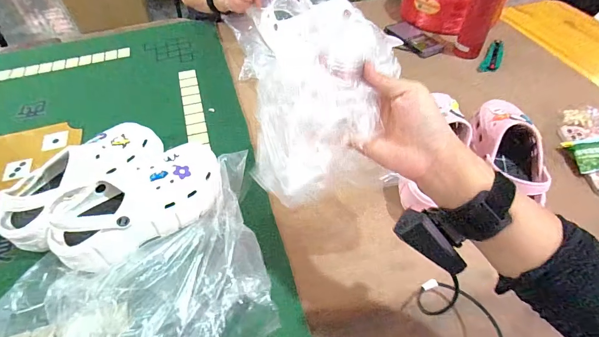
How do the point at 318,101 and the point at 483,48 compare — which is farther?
the point at 483,48

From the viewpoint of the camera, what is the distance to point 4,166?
601 mm

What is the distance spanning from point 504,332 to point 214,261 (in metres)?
0.40

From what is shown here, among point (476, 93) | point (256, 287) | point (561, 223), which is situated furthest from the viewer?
point (476, 93)

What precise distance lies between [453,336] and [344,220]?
21.8 centimetres

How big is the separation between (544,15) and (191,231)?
108.5 cm

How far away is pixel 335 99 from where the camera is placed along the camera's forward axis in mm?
302

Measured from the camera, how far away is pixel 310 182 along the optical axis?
0.30 meters

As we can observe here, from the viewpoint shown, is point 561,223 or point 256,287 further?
point 256,287

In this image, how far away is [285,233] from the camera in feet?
1.75

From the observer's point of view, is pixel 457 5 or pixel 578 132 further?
pixel 457 5

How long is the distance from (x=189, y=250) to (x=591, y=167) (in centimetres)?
68.2

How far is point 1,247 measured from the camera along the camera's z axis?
0.52 m

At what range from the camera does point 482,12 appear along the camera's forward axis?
73.3cm

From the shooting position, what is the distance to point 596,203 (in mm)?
564

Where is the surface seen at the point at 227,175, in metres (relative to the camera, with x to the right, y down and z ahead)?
(-0.113, 0.011, 0.526)

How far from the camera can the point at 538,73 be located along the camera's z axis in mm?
728

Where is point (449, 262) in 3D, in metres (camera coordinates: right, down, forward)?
(0.140, 0.088, 0.310)

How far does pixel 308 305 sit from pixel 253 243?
125 mm

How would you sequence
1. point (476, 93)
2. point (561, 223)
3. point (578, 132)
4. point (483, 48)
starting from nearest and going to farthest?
point (561, 223) < point (578, 132) < point (476, 93) < point (483, 48)

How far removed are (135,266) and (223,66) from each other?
0.50 meters

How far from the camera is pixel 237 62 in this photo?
31.58 inches

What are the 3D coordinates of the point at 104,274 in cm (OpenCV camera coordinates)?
(-25.9, 14.1, 44.2)
